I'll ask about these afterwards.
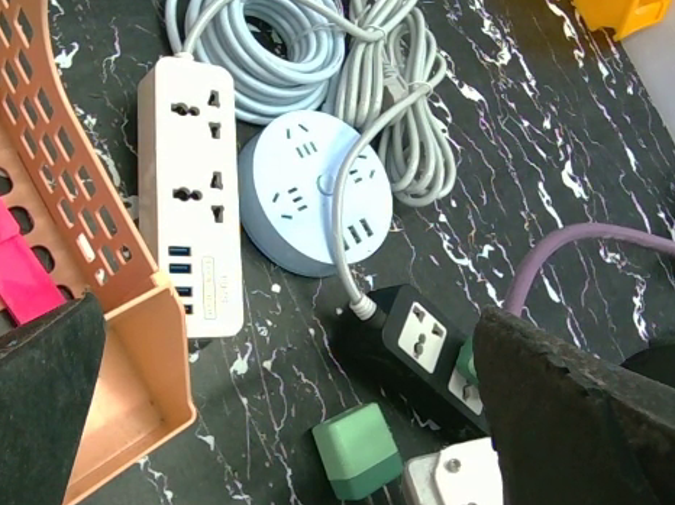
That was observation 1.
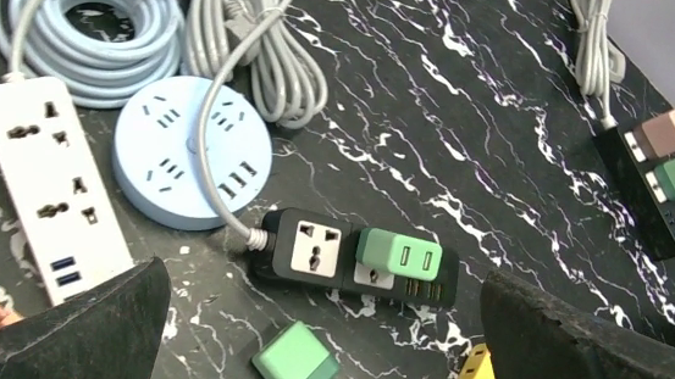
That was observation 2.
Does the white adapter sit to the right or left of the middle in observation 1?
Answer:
Right.
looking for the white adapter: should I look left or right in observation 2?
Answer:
Left.
